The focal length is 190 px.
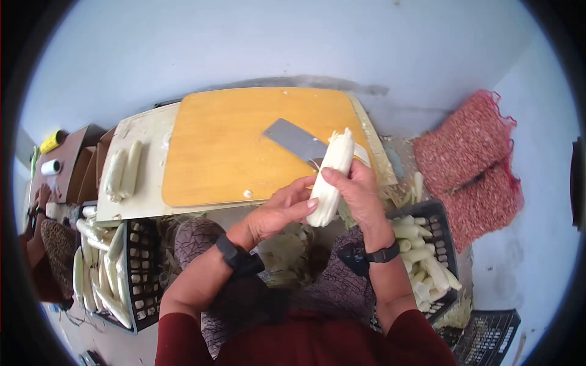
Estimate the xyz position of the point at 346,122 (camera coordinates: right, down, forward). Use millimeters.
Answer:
(151, -197, 576)

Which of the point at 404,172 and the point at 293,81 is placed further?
the point at 404,172

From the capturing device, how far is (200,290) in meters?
0.21

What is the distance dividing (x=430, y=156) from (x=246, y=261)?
94.7cm

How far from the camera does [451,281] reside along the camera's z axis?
439mm

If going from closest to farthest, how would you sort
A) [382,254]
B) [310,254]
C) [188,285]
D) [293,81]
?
[188,285] → [382,254] → [293,81] → [310,254]

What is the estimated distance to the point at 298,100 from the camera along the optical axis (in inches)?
22.49

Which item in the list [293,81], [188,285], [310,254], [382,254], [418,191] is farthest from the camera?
[418,191]

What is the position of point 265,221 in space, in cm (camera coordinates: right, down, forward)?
(-4.9, 5.4, 26.2)

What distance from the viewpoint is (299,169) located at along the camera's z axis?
1.546 feet

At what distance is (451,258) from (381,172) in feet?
1.51

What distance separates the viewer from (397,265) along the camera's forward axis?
0.27 m

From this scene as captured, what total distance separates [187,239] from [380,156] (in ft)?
1.88

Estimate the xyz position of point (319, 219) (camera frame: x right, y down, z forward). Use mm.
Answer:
(32, 59, 307)

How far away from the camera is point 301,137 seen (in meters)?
0.51

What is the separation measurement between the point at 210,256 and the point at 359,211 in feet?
0.77

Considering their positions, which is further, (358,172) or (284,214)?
(358,172)

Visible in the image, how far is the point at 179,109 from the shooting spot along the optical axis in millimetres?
481

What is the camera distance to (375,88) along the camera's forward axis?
26.28 inches

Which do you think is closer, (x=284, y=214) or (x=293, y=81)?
(x=284, y=214)

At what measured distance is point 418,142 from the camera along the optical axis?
905 mm

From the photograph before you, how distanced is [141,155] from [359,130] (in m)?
0.70

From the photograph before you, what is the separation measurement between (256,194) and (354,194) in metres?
0.24
